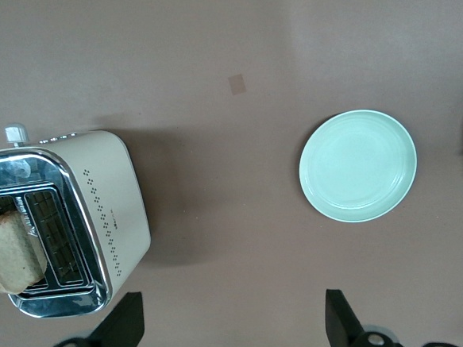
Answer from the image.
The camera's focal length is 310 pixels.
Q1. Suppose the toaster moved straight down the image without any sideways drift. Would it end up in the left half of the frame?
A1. Yes.

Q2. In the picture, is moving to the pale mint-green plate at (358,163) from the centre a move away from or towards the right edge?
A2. Towards.

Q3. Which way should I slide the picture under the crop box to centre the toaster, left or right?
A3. Right.

